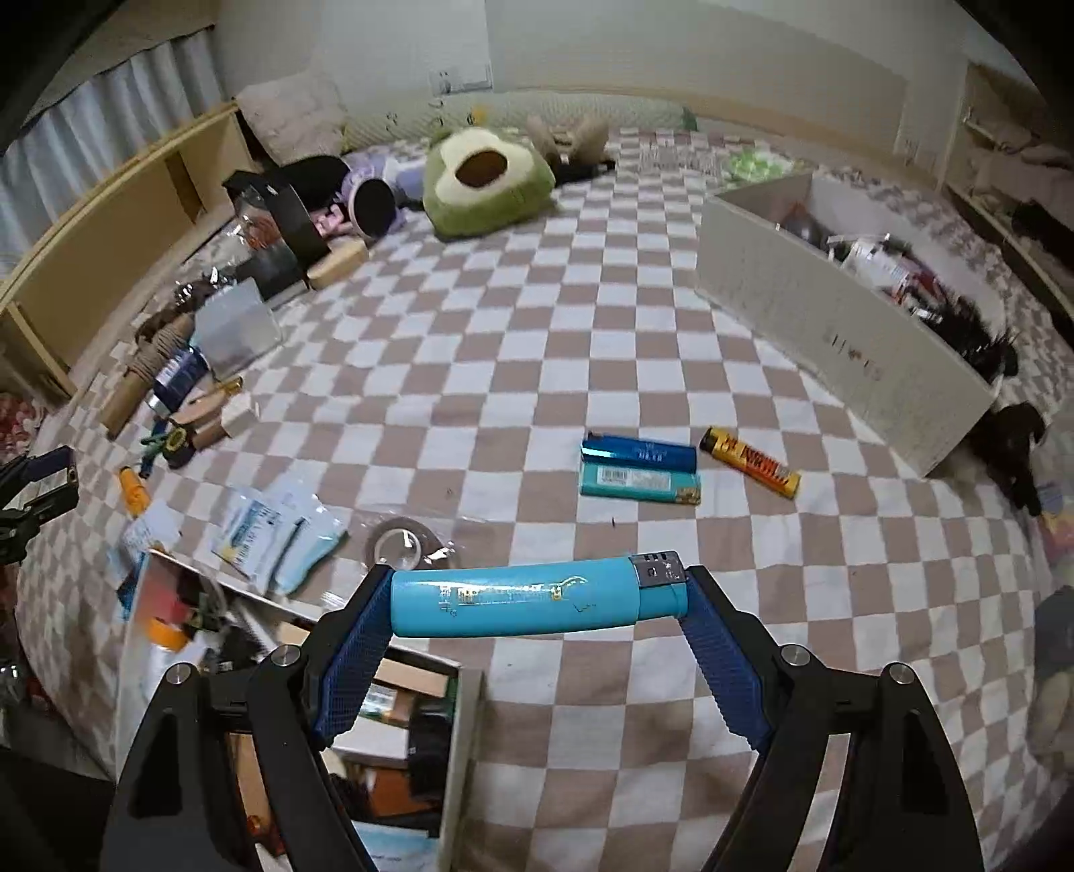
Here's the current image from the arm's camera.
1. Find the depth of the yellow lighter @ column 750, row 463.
The yellow lighter @ column 750, row 463 sits about 26.3 cm away.
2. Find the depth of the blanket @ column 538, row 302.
The blanket @ column 538, row 302 sits about 38.6 cm away.
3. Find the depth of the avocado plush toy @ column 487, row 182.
The avocado plush toy @ column 487, row 182 sits about 41.7 cm away.
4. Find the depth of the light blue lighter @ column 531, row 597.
The light blue lighter @ column 531, row 597 sits about 10.4 cm away.
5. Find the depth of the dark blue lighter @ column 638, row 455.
The dark blue lighter @ column 638, row 455 sits about 27.5 cm away.
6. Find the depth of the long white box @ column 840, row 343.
The long white box @ column 840, row 343 sits about 27.0 cm away.
